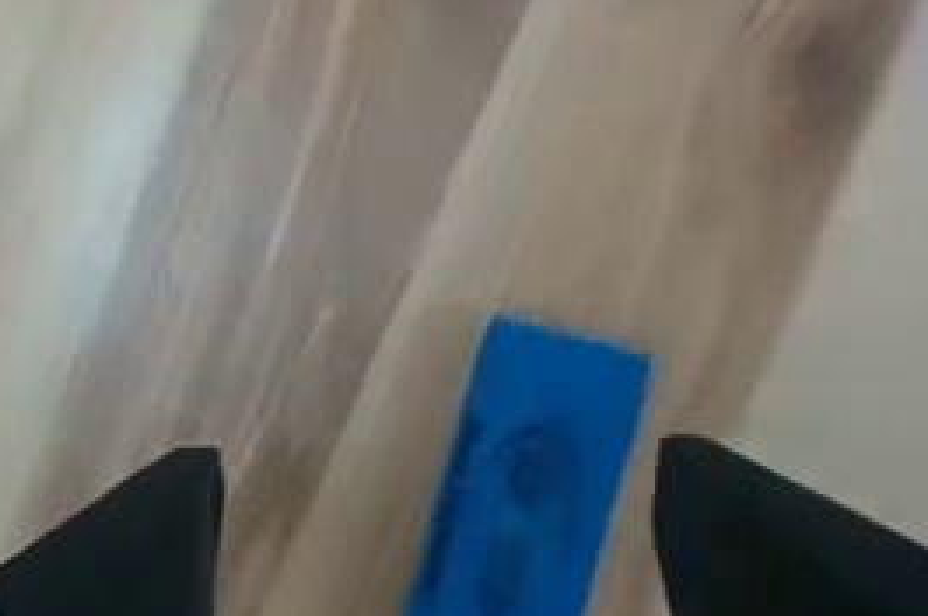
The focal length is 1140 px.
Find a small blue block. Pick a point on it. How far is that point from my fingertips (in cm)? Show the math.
Where the fingertips would meet: at (434, 493), depth ≈ 11.0 cm
Small blue block: at (520, 533), depth ≈ 13.5 cm
Ahead = object depth - fingertip depth = 13.5 - 11.0 = 2.5 cm
Right of the fingertips ≈ 1.3 cm
Down from the fingertips ≈ 0.9 cm
Total distance = √(ahead² + right² + down²) = √(2.5² + 1.3² + 0.9²) = 3.0 cm
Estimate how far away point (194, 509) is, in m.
0.090
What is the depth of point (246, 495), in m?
0.141
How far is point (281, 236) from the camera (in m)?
0.144
